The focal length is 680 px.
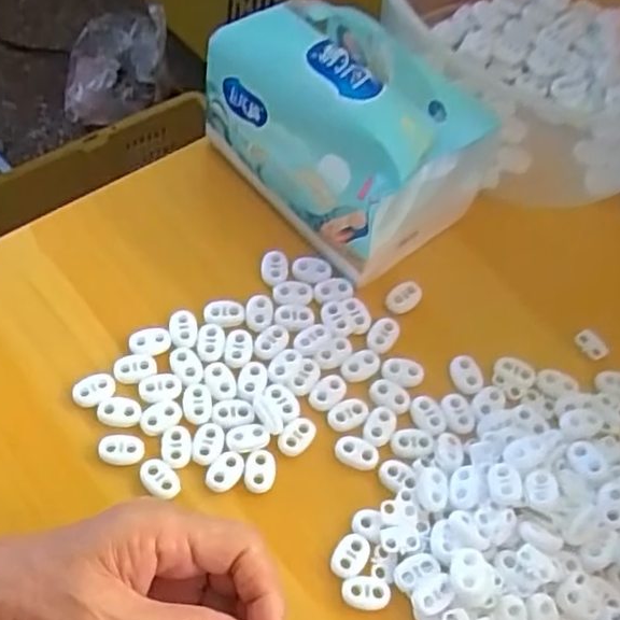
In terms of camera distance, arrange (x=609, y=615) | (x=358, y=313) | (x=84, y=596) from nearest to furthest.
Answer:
(x=84, y=596)
(x=609, y=615)
(x=358, y=313)

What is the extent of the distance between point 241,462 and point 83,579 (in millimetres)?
116

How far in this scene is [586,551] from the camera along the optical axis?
0.325 m

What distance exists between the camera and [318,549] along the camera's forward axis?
31.7cm

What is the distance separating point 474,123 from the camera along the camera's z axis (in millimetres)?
371

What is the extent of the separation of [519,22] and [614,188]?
0.456ft

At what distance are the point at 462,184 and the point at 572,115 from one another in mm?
134

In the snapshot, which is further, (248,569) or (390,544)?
(390,544)

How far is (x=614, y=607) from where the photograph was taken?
31.9 cm

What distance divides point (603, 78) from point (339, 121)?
22.8 centimetres

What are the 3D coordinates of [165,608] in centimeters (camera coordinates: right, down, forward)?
(-5.4, 11.2, 23.6)

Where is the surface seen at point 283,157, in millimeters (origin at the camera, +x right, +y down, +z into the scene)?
(-17, -80, 396)

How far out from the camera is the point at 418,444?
1.160ft

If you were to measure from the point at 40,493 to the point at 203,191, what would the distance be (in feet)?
0.671

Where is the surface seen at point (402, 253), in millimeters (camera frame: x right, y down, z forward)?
(50, -28, 409)

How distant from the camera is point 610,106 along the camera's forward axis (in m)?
0.497

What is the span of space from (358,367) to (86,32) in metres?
0.997

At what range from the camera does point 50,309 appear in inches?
14.74

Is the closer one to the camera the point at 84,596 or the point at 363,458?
the point at 84,596

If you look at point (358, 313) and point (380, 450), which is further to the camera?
point (358, 313)

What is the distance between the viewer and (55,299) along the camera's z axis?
0.376m

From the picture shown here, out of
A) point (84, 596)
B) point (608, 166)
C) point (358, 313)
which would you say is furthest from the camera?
point (608, 166)

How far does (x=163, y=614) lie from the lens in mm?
233
